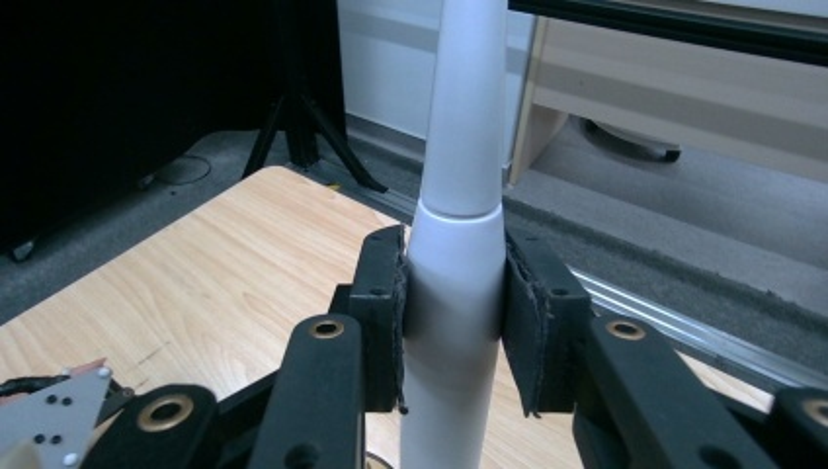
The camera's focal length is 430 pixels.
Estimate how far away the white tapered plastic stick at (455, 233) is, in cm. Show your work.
Actual span ≈ 1.8 cm
Edge pixels: (413, 232), (503, 236)
Span in the image = √((503 − 413)² + (236 − 232)²) = 90 px
Distance from the camera = focal length × actual span ÷ span in the image = 430 × 1.8 ÷ 90 = 8.6 cm
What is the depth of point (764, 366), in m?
0.989
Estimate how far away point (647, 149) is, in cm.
167.3
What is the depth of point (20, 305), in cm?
118.3
